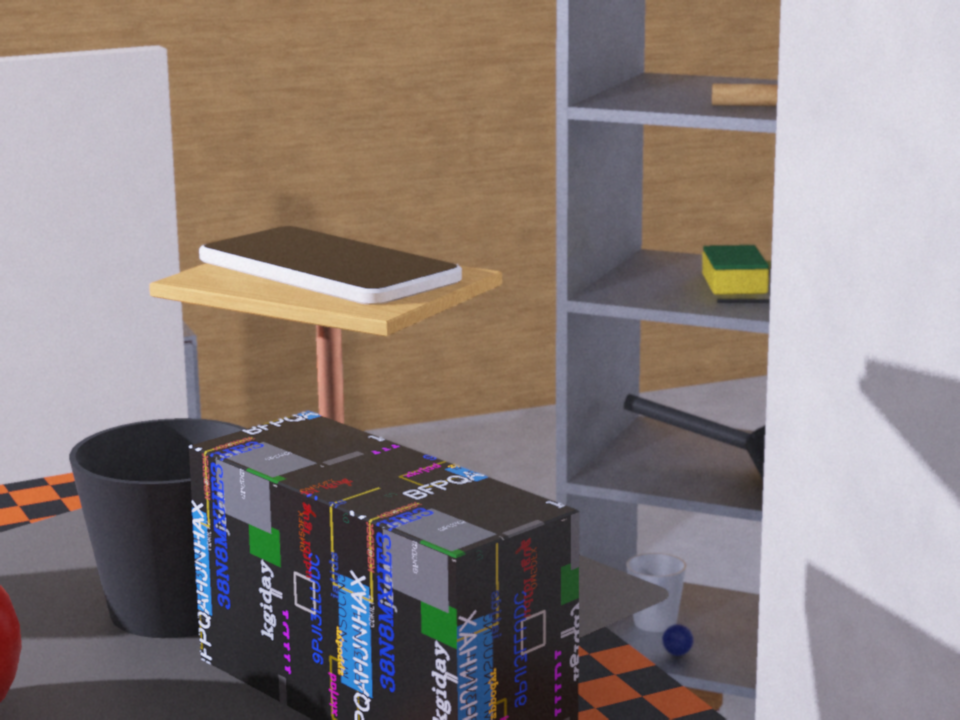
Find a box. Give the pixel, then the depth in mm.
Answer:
(381, 578), 764 mm

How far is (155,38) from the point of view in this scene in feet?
11.92

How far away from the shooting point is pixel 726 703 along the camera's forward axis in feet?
9.36

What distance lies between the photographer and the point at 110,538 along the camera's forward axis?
0.88 m

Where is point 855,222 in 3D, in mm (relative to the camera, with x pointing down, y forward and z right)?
(-87, 1219, 236)

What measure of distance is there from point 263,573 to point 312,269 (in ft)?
0.73

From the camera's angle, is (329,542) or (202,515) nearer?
(329,542)

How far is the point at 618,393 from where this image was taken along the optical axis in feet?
8.31

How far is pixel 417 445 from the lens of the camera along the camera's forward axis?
3.93 meters

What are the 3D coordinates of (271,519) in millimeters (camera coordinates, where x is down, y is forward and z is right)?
(67, 812, -87)

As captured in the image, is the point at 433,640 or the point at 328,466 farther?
the point at 328,466

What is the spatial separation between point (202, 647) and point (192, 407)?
1382 mm

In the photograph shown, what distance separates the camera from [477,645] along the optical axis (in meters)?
0.75

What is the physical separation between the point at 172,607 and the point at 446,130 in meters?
3.06

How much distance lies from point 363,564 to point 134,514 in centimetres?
14.9

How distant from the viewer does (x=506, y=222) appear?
13.134 feet

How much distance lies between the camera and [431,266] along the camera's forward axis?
1004 mm

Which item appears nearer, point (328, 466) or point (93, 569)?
point (328, 466)
